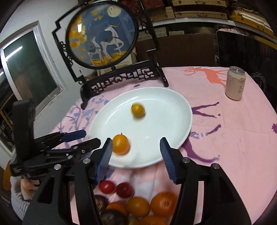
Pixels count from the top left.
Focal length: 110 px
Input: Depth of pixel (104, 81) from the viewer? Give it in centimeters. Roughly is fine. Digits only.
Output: 45
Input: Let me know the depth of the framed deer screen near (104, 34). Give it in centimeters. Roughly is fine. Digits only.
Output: 31
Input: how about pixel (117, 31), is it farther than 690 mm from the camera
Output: No
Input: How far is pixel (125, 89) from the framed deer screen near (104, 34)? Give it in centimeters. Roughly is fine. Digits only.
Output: 25
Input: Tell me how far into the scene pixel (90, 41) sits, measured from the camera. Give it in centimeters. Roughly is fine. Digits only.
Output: 32
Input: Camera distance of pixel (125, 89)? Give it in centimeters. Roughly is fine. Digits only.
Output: 44
